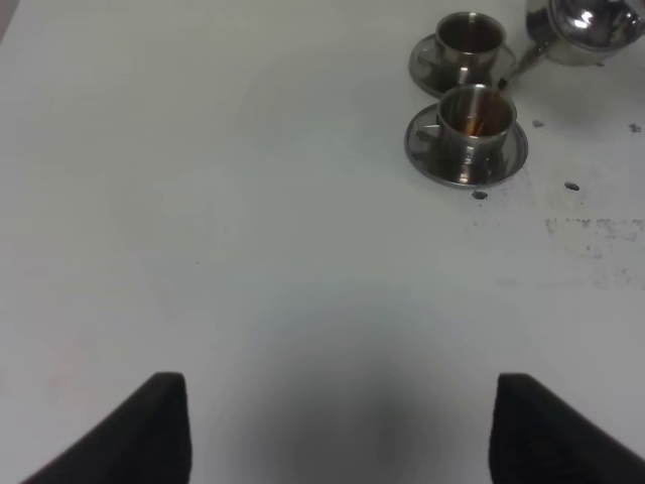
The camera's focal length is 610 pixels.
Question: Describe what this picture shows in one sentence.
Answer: Two metal cups on saucers and a shiny metal pot sit near the top right of a pale, mostly empty table, with two dark gripper fingers at the bottom edge.

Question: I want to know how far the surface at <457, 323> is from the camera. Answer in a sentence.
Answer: As far as I can tell, the surface at <457, 323> is 392 millimetres from the camera.

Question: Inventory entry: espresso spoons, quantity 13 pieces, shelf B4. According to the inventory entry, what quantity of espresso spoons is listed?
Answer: 13 pieces

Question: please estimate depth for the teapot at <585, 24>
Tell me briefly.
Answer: The depth at the teapot at <585, 24> is 379 millimetres.

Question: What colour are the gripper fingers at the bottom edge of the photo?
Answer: Black

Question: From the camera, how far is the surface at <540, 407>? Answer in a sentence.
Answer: Relative to the camera, the surface at <540, 407> sits at a depth of 102 millimetres.

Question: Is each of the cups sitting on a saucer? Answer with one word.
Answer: Yes

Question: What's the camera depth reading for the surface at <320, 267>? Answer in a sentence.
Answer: Relative to the camera, the surface at <320, 267> sits at a depth of 417 millimetres.

